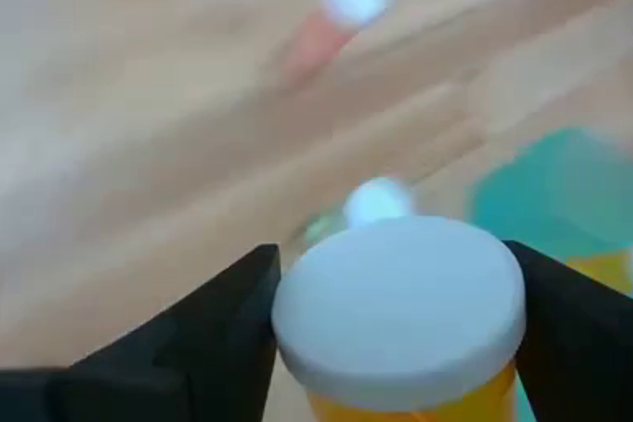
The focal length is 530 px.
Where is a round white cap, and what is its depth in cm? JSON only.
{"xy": [382, 200], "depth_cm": 20.7}
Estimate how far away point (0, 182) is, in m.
0.209
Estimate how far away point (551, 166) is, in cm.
26.6
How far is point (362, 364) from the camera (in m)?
0.079
